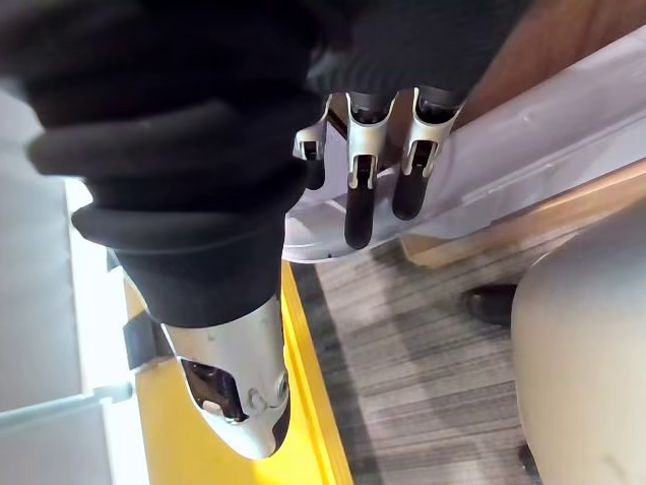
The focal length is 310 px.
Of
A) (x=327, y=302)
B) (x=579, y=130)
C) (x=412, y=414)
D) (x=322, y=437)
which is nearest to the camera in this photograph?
(x=579, y=130)

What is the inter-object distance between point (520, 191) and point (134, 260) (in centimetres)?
16.4

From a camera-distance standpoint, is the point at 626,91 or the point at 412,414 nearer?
the point at 626,91

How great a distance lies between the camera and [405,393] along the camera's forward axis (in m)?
0.606

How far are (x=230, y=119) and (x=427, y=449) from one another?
0.699 metres

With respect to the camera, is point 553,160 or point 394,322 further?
point 394,322

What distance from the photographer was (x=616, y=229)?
137 mm

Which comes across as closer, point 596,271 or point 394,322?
point 596,271

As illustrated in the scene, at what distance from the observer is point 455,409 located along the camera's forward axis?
1.833ft

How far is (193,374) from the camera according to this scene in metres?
0.065

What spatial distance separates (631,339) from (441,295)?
0.512 meters

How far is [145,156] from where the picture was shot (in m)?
0.042

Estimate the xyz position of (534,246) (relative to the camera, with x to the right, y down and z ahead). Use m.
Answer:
(0.363, 0.007, 0.537)

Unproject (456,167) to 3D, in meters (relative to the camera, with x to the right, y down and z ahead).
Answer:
(0.059, -0.033, 0.139)

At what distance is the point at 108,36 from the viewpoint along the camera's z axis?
34mm

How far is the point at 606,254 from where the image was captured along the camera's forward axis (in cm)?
13.1

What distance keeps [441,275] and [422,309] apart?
0.078m

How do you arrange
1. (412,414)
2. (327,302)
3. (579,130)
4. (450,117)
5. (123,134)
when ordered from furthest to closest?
(327,302)
(412,414)
(579,130)
(450,117)
(123,134)

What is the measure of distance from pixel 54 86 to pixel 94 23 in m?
0.011

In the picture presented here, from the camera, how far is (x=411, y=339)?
61.4cm

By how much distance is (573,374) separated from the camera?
127 mm

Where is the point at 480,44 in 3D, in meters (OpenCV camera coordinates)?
(0.028, -0.035, 0.057)

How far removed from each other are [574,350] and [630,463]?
0.043m
